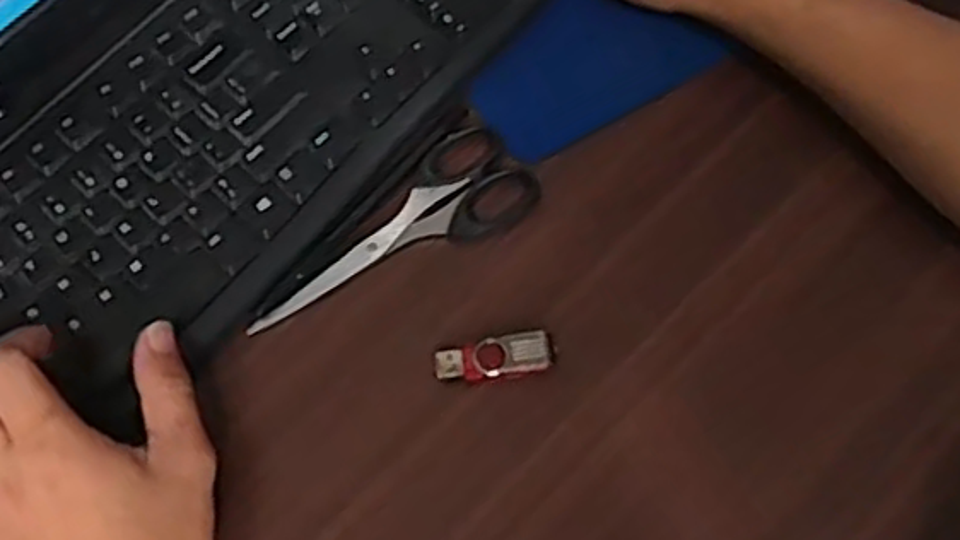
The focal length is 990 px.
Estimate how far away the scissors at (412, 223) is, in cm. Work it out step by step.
Edge pixels: (256, 333), (469, 127)
True size parallel to the image plane ≈ 14.6 cm
Size in the image = √((469 - 256)² + (333 - 127)²) = 296 px
Distance from the camera = focal length · true size / size in the image = 990 · 14.6 / 296 = 48.8 cm
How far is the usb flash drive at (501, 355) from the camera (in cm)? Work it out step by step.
Edge pixels: (433, 368), (552, 349)
True size parallel to the image plane ≈ 5.5 cm
Size in the image = √((552 - 433)² + (368 - 349)²) = 121 px
Distance from the camera = focal length · true size / size in the image = 990 · 5.5 / 121 = 45.0 cm
